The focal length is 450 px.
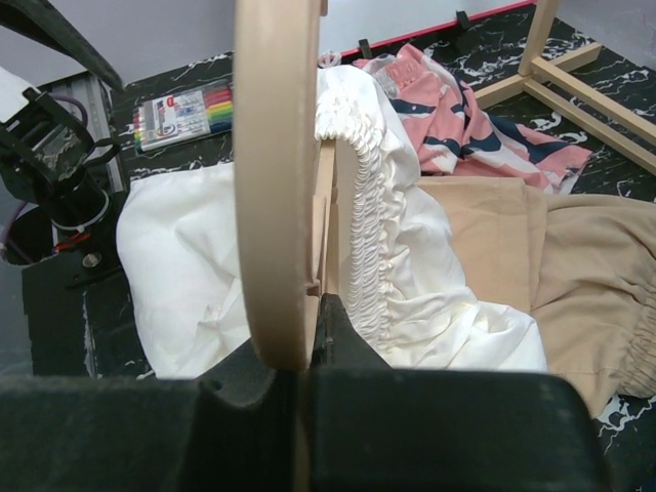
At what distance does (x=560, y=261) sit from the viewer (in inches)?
15.19

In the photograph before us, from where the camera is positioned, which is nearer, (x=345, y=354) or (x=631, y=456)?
(x=345, y=354)

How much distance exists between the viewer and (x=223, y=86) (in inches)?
25.80

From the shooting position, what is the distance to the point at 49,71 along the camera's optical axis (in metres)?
0.70

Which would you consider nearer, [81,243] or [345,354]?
[345,354]

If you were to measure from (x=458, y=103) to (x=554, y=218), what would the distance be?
7.21 inches

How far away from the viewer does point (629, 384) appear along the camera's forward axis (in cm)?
33.5

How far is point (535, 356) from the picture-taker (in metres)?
0.29

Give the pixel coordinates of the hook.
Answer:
(274, 154)

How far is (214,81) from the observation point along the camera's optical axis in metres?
0.69

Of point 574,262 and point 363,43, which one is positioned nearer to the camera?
point 574,262

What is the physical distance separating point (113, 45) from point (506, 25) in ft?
2.06

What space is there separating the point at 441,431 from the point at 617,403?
0.41 metres

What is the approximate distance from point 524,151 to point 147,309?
44.6 centimetres

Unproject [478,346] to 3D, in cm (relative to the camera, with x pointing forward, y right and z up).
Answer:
(28.3, 9.7, -6.5)

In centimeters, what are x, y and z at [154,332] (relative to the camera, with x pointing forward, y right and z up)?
(41.7, -16.3, -8.1)

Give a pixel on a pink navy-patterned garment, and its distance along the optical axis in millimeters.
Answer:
(453, 113), 506 millimeters

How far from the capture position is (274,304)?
0.06 meters

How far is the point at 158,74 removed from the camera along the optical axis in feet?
2.46
